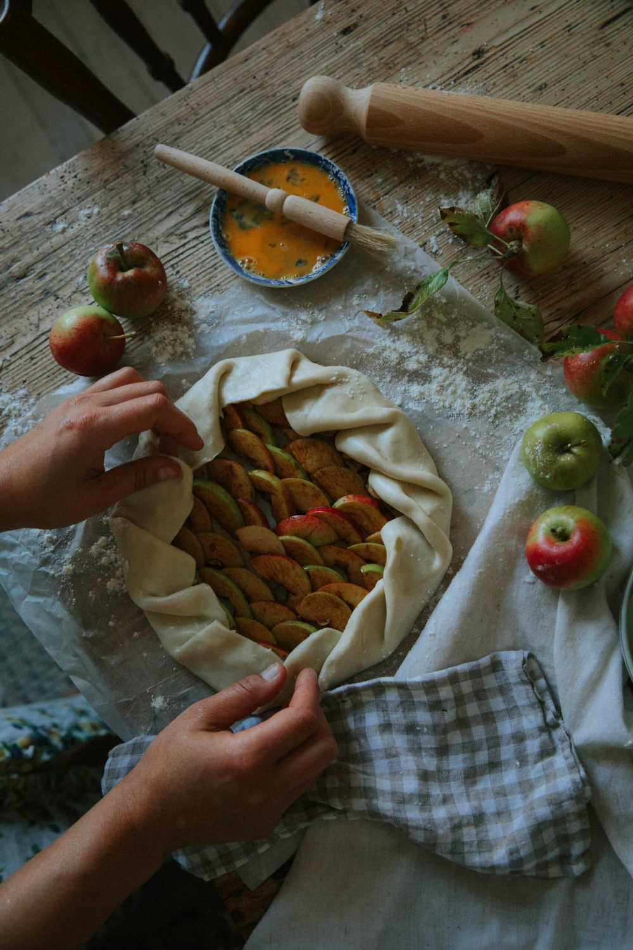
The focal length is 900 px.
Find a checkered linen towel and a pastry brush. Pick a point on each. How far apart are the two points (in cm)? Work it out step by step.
Checkered linen towel: at (440, 769), depth ≈ 66.3 cm
Pastry brush: at (281, 202), depth ≈ 75.7 cm
Offset across the image ≈ 46.4 cm
Depth offset = 75.7 - 66.3 = 9.4 cm
Distance = √(offset across the image² + depth offset²) = √(46.4² + 9.4²) = 47.3 cm
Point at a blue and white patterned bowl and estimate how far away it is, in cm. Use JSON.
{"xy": [258, 163], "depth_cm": 79.3}
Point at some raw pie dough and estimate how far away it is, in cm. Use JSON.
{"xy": [357, 441], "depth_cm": 72.5}
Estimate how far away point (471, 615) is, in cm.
68.7
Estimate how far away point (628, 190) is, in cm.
76.7
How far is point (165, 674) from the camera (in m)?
0.713
